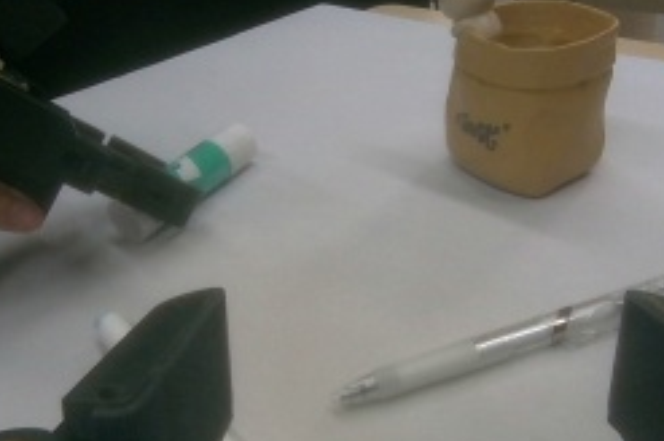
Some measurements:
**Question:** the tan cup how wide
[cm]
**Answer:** 7.7

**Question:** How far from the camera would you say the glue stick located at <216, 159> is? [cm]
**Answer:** 33.6

